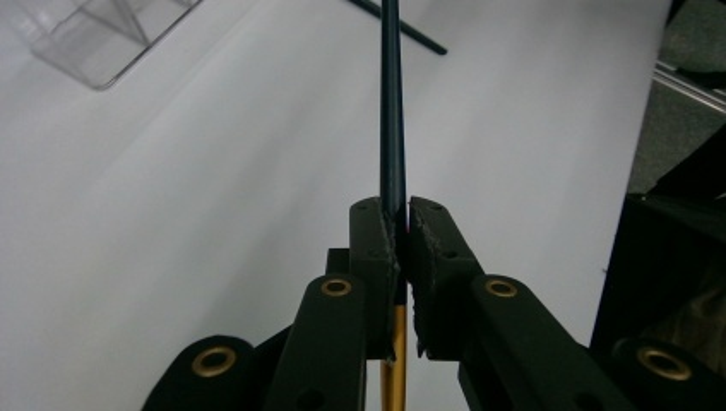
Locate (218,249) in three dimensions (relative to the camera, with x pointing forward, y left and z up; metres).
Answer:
(0.199, 0.078, -0.023)

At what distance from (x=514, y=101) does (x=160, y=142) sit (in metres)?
0.230

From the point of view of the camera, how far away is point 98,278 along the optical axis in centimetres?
18.7

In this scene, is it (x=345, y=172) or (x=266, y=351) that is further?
(x=345, y=172)

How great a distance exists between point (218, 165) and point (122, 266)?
0.072 meters

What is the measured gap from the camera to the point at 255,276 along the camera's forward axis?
0.196 m

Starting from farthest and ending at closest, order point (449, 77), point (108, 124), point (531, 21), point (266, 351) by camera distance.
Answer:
point (531, 21) → point (449, 77) → point (108, 124) → point (266, 351)

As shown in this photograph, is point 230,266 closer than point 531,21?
Yes

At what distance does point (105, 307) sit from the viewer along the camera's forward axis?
0.600 ft

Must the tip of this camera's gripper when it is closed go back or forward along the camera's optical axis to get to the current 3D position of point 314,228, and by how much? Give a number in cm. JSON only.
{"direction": "forward", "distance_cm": 9.5}

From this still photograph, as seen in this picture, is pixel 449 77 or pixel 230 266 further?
pixel 449 77

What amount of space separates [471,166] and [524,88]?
79 mm

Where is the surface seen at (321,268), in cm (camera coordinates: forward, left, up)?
(20.1, 2.3, -3.4)

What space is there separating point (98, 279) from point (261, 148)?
0.357 feet

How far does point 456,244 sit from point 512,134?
0.192 metres

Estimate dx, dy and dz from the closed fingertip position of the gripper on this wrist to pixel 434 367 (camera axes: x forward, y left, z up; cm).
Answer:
(7.5, -2.6, -7.5)

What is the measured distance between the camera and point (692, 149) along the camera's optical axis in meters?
1.154

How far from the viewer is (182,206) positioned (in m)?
0.205

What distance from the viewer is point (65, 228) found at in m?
0.194

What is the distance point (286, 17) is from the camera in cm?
26.0

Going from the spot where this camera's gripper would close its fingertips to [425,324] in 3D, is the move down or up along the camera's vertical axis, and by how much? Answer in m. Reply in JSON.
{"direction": "down", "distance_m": 0.018}

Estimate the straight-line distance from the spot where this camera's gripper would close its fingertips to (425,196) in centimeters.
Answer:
11.4

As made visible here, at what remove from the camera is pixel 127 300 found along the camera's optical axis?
0.185 m

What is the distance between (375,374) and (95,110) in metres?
0.219

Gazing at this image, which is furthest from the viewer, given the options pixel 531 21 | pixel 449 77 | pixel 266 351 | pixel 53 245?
pixel 531 21

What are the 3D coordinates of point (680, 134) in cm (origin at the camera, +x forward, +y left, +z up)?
(118.2, -101.8, 22.9)

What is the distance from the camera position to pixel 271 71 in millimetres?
243
